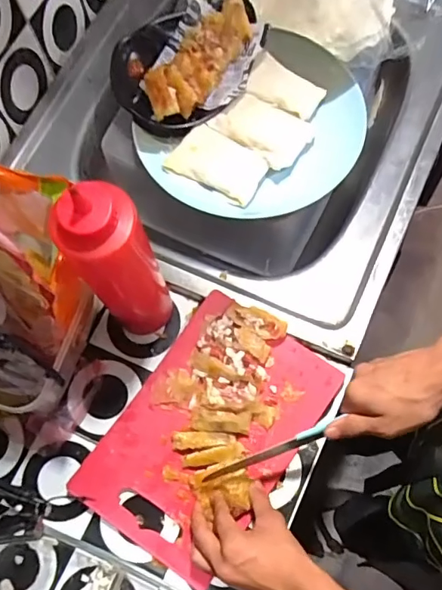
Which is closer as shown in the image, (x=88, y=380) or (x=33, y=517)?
(x=33, y=517)

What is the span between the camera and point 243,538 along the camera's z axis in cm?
41.4

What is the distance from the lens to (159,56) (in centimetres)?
60.1

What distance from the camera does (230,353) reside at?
529 millimetres

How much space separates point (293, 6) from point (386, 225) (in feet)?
0.952

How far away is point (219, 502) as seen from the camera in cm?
46.5

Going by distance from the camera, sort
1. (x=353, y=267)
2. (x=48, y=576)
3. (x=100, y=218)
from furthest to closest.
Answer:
(x=353, y=267) > (x=48, y=576) > (x=100, y=218)

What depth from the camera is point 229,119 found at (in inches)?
23.40

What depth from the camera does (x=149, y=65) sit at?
60.9 cm

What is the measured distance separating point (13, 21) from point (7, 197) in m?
0.222

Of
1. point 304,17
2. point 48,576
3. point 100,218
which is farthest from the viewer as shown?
point 304,17

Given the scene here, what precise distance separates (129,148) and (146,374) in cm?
27.3

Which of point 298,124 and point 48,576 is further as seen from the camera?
point 298,124

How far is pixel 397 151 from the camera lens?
63.9 cm

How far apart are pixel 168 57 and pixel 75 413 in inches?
16.68

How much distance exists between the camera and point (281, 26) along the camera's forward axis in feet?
2.081

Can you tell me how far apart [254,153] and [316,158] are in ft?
0.240

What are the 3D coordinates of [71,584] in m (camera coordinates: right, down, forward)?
(-0.156, 0.302, 0.468)

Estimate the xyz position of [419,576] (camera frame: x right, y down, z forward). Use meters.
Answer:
(0.199, 0.283, 0.442)

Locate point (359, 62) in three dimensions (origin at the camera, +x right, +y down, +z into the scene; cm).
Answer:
(17.5, -28.5, 65.1)

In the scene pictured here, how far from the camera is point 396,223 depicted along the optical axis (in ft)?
1.944

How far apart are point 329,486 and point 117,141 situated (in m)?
0.981
